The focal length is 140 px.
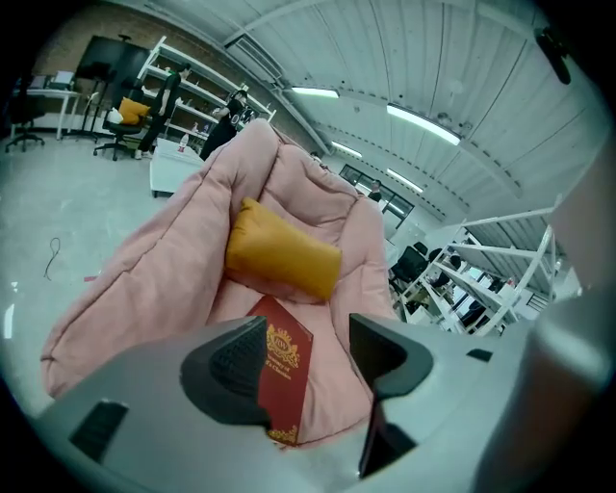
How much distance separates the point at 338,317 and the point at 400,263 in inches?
121.05

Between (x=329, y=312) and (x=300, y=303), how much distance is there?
4.01 inches

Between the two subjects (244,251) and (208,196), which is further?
(244,251)

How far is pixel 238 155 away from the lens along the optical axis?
308mm

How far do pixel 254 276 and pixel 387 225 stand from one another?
5220 mm

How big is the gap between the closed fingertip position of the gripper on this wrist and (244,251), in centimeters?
25.0

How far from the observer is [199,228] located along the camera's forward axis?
0.208 m

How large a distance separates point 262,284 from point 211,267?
0.600 feet

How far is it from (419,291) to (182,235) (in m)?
2.738

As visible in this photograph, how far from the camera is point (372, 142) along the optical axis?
344.4 centimetres

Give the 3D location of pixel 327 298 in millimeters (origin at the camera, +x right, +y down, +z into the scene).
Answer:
(66, 177, 466)

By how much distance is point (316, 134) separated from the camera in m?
4.461

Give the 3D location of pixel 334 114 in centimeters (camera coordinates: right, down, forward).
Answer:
(73.8, -366.8, 317.1)

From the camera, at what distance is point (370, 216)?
57.2 centimetres

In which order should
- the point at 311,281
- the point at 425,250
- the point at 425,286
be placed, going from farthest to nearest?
the point at 425,250
the point at 425,286
the point at 311,281

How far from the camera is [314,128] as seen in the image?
14.044ft

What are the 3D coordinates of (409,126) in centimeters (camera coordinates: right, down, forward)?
(194.8, -229.6, 196.5)

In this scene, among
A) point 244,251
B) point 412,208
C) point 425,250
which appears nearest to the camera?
point 244,251

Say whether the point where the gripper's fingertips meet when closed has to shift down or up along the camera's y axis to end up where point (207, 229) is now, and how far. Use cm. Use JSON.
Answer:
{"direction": "up", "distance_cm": 8.2}

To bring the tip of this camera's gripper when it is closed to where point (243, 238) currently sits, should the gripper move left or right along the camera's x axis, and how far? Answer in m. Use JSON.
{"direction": "left", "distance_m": 0.151}

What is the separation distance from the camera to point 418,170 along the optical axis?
308.5 cm

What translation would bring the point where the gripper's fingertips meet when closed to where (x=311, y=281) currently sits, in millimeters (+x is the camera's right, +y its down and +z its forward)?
(2, 51, 309)

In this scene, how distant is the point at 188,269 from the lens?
6.38 inches

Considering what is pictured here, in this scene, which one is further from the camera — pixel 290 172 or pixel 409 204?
pixel 409 204

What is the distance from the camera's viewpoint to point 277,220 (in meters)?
0.361

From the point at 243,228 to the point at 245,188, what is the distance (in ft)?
0.384

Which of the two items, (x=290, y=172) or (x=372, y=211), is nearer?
(x=290, y=172)
